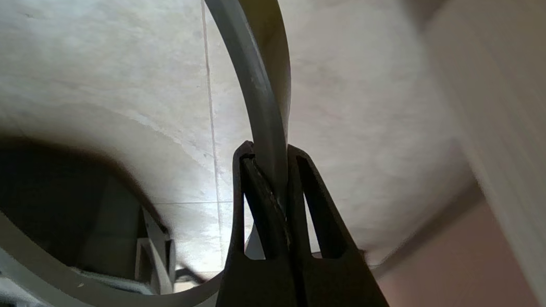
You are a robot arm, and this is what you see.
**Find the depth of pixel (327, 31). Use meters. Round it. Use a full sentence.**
The z-distance from the camera to pixel (327, 31) is 0.43 meters.

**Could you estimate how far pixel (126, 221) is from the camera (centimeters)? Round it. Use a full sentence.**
The camera sees pixel (126, 221) at a depth of 57 centimeters.

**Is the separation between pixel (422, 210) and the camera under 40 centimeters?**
no

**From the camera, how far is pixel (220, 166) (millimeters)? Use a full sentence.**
The distance between the lens and pixel (220, 166) is 619 millimeters.

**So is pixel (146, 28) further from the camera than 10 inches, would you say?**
yes

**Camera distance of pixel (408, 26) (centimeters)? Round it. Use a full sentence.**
Along the camera's viewing axis, pixel (408, 26) is 44 centimeters out.

